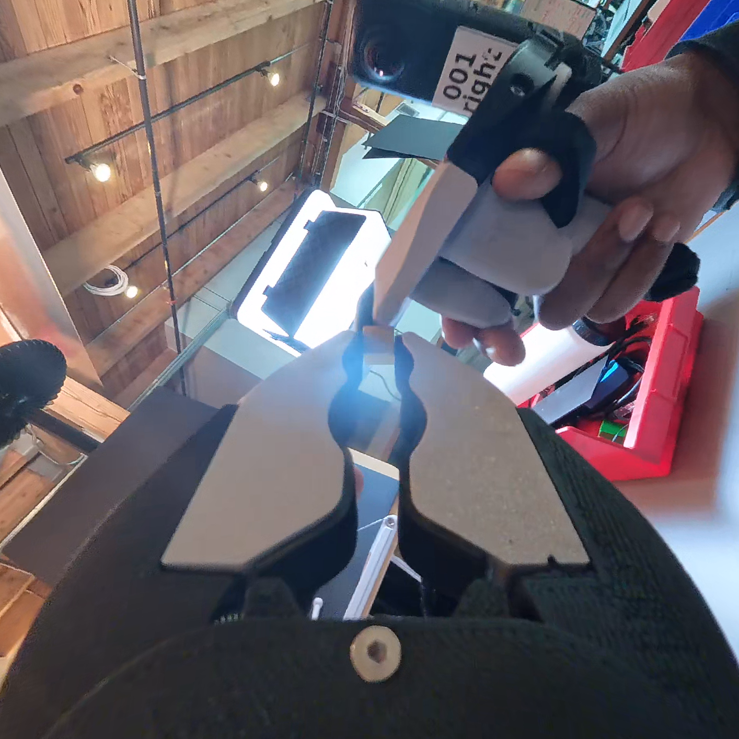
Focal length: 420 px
> Please verify whether the lens is less than 0.11 feet from point (290, 464).
no
> How distant is point (247, 124) from point (735, 113)? Roughly is fine. Say it as you would aloud.
seventeen feet
> Say which is nearer to the lens: point (247, 124) or point (735, 113).
point (735, 113)
> how far is it point (269, 115) to point (14, 514)
Roughly is fine. Say it as you would aloud.
sixteen feet
> which one is more distant point (310, 564) or point (14, 514)
point (14, 514)
> Measure point (290, 464) to point (142, 251), straight line. Roughly is fine. Say it as you would aloud.
sixteen feet
> Is the gap between the camera and point (269, 115) smaller than 25 feet?
yes
